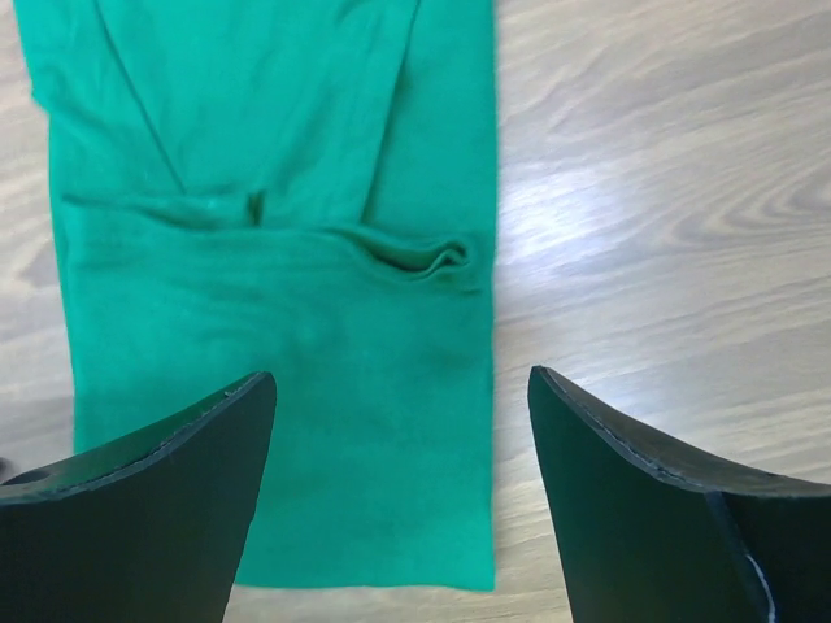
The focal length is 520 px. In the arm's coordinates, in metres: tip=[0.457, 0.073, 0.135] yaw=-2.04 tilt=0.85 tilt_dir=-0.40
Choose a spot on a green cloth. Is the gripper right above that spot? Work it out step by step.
Green cloth: at (273, 182)
Going straight down, the gripper lands at: (425, 349)
Gap right in the image ≈ -0.072 m
Gap up in the image ≈ 0.081 m
Image right, in the arm's axes = (cos(yaw), sin(yaw)) = (cos(-2.04), sin(-2.04)) = (-0.452, -0.892)
Image up, in the arm's axes = (-sin(yaw), cos(yaw)) = (0.892, -0.452)
Move = gap right × image right + gap up × image up = -0.072 × (-0.452, -0.892) + 0.081 × (0.892, -0.452) = (0.105, 0.028) m
New position = tip + move = (0.457, 0.073) + (0.105, 0.028) = (0.562, 0.101) m
Length of the move = √(0.105² + 0.028²) = 0.109 m
Lined up (within 0.02 m)? 0.109 ≥ 0.02, so no
